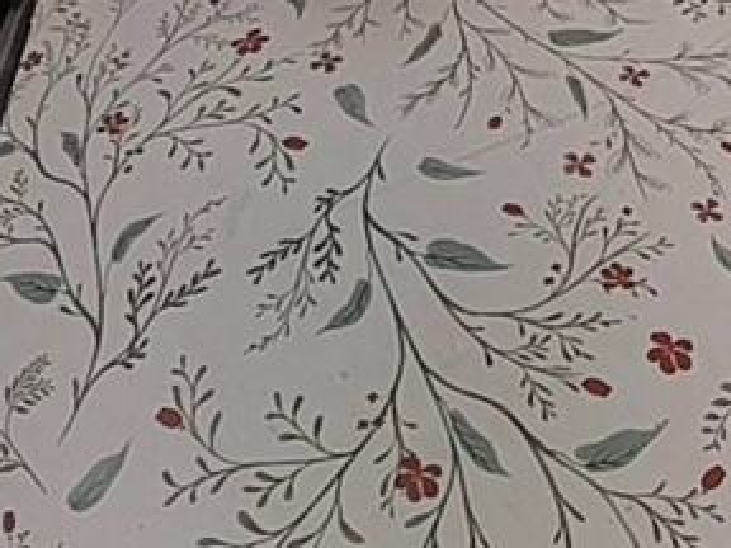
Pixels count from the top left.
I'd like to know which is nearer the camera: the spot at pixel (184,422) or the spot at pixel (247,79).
the spot at pixel (184,422)
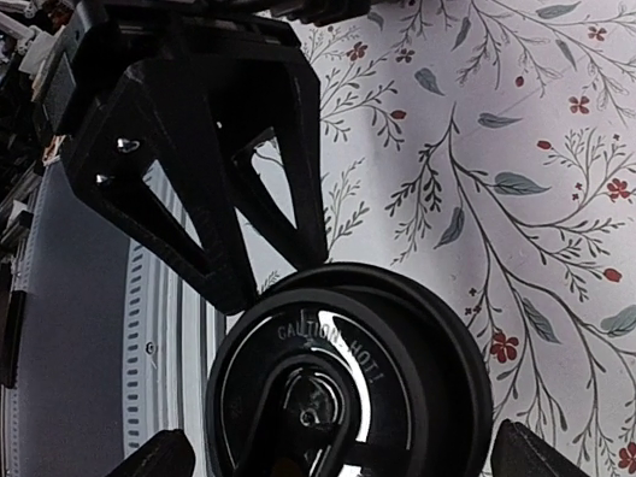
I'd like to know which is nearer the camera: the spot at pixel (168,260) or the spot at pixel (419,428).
the spot at pixel (419,428)
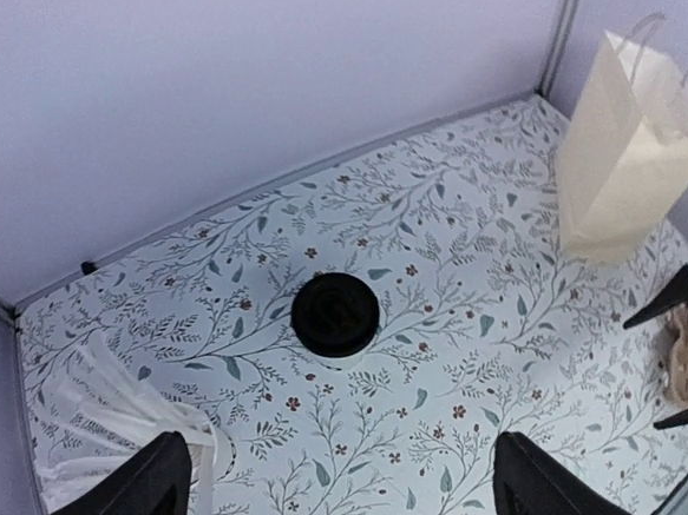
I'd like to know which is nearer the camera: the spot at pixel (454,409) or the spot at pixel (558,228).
the spot at pixel (454,409)
